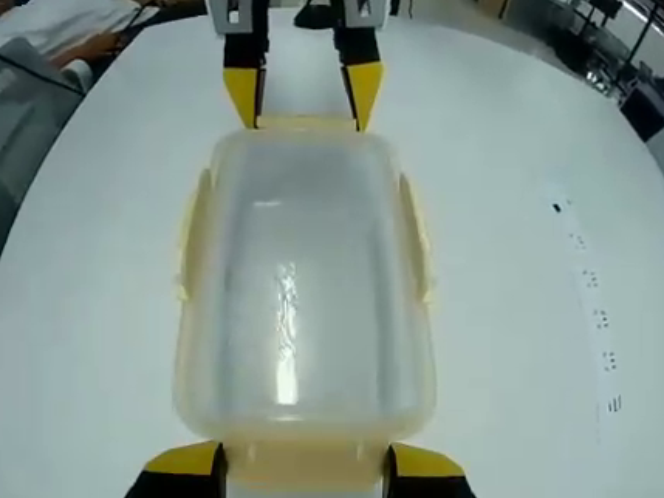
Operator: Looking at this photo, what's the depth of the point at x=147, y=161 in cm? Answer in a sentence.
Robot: Relative to the camera, the point at x=147, y=161 sits at a depth of 27.3 centimeters.
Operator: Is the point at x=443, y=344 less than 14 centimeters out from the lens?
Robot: No
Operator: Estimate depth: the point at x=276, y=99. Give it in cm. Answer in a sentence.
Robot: The estimated depth of the point at x=276, y=99 from the camera is 33.1 centimeters.
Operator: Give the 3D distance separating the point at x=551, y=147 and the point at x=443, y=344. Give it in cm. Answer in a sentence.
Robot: Measured in 3D, the distance from the point at x=551, y=147 to the point at x=443, y=344 is 34.4 centimeters.
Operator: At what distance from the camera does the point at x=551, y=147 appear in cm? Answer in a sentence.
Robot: Looking through the camera, the point at x=551, y=147 is about 36.1 centimeters away.
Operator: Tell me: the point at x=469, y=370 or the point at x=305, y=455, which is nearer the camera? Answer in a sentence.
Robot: Looking at the point at x=469, y=370 and the point at x=305, y=455, what sits nearer the lens is the point at x=305, y=455.
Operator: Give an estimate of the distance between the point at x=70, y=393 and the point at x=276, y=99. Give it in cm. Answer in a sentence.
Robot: As the crow flies, the point at x=70, y=393 to the point at x=276, y=99 is 34.1 centimeters.
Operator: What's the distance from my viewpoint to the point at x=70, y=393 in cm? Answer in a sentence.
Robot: From where the picture was taken, the point at x=70, y=393 is about 16.0 centimeters away.
